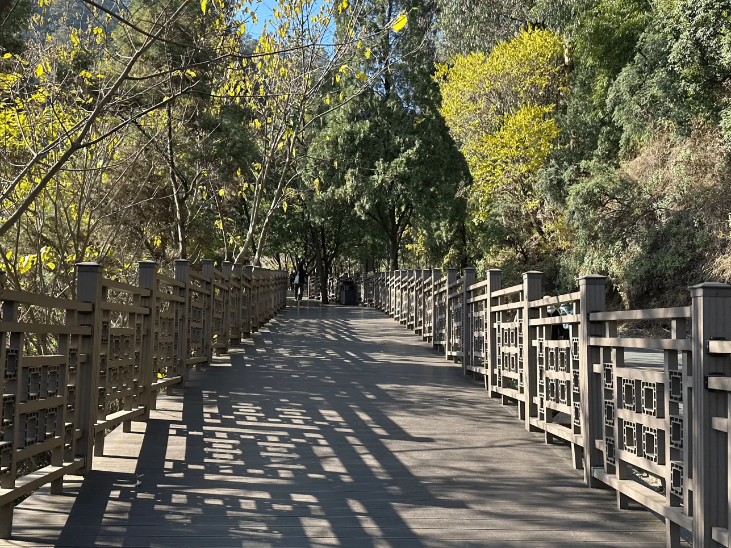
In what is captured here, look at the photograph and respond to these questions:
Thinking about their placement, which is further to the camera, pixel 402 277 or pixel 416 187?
pixel 416 187

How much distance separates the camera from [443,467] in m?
5.92

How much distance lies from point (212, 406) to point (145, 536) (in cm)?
387

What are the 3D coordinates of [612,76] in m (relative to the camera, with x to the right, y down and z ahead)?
(7.69, -6.15, 25.54)

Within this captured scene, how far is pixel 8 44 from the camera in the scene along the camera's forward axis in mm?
17206

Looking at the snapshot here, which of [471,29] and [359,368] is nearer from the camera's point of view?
[359,368]

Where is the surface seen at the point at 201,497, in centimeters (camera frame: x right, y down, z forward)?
(-102, 139, 507)

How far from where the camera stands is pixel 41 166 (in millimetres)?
9117

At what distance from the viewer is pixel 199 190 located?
16.2 m

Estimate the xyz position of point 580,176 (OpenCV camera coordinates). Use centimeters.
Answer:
(670, -302, 2546)

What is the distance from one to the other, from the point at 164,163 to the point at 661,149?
1384 cm

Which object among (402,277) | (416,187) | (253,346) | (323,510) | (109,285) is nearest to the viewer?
(323,510)

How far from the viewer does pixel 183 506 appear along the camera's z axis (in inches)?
191

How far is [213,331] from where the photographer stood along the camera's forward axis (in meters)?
11.8

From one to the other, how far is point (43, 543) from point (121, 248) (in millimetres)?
12037

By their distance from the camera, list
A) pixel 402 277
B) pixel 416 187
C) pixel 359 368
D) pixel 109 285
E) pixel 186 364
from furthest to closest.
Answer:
pixel 416 187 > pixel 402 277 > pixel 359 368 > pixel 186 364 > pixel 109 285

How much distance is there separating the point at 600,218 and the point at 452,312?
11.5 meters

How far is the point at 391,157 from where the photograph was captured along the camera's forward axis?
30331 millimetres

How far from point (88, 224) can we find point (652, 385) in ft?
25.9

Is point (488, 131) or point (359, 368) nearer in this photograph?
point (359, 368)

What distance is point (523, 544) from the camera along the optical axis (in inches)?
170

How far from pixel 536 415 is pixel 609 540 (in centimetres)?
278

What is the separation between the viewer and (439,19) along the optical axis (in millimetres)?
31937
